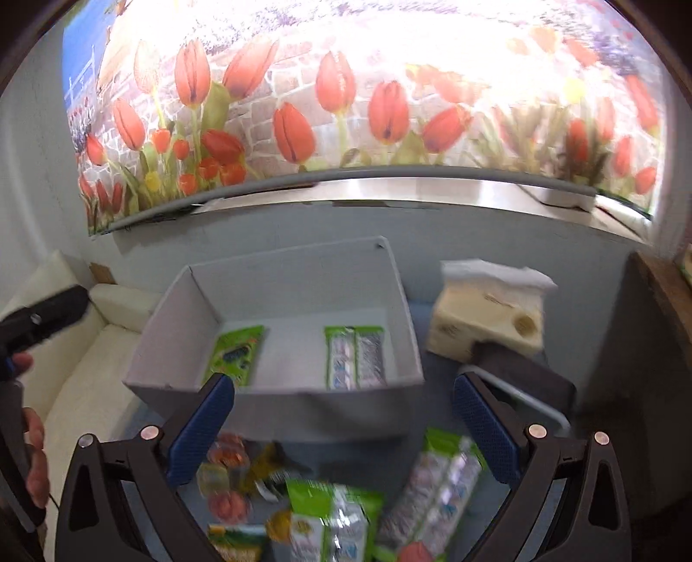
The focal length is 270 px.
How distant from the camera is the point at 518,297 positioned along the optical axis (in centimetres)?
24.9

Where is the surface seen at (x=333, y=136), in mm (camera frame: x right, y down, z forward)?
(-12, -237, 337)

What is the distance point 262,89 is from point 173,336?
0.37 meters

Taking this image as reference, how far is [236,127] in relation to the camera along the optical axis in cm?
33.6

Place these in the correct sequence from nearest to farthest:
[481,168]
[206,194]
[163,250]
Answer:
[481,168], [206,194], [163,250]

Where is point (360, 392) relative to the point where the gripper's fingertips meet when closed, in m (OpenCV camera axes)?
(0.013, 0.030, 0.050)

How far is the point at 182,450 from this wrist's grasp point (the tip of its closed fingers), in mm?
85

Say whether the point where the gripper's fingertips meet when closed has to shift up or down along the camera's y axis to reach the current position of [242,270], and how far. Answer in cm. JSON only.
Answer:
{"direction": "up", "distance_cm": 7.5}

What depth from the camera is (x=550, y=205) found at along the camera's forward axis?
1.170ft

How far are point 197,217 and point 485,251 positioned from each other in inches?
23.02

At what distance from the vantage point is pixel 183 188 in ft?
1.38

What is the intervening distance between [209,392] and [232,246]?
514 millimetres

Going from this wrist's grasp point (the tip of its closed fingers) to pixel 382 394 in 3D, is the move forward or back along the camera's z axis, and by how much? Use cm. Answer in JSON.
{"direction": "forward", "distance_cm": 5.4}

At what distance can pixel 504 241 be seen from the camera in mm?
379

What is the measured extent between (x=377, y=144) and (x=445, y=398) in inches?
13.88

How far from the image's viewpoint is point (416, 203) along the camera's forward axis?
1.277 feet

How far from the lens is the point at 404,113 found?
297 millimetres

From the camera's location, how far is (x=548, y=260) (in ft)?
1.20

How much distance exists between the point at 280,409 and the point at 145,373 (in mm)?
173

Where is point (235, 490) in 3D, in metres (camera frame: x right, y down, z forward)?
(-0.111, 0.201, 0.208)

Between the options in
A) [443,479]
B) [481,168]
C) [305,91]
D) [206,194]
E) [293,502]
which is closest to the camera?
[293,502]

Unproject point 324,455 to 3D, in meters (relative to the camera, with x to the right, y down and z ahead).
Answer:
(-0.018, 0.166, 0.248)

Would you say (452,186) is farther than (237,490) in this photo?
Yes

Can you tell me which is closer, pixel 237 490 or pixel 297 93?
pixel 237 490

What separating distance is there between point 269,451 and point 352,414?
0.365 feet

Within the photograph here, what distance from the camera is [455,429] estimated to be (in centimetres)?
24.7
